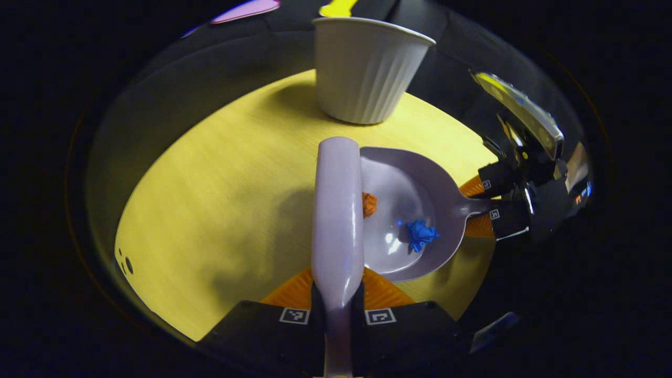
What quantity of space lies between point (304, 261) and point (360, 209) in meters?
0.111

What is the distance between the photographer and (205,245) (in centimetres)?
16.9

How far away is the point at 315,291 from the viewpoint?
91mm

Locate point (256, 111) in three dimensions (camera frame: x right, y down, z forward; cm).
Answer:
(-17.5, -20.1, 30.1)

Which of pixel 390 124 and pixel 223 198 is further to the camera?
pixel 390 124

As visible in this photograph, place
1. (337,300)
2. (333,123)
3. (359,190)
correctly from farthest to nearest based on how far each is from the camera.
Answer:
(333,123) > (359,190) > (337,300)

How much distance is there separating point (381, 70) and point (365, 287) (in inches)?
10.86

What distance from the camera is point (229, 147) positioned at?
0.822ft

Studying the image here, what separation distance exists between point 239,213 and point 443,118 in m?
0.500

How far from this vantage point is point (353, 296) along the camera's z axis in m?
0.090

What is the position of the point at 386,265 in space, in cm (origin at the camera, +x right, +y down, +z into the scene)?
(6.0, 10.1, 17.7)

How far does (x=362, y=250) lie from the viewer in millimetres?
110

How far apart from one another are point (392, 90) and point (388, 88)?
1.0 centimetres

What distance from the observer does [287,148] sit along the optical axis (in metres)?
0.258

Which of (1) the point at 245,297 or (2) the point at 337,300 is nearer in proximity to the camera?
(2) the point at 337,300

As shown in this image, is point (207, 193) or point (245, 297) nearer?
point (245, 297)

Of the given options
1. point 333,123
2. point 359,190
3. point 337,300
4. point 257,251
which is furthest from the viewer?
point 333,123

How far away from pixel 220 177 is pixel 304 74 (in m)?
0.409

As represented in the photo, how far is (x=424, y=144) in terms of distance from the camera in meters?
0.275

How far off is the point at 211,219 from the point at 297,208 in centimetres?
13.3

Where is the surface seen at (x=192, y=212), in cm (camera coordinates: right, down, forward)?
(-22.3, 3.7, 19.0)

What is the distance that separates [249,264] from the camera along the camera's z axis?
0.555ft

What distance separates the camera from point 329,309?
8.4 cm
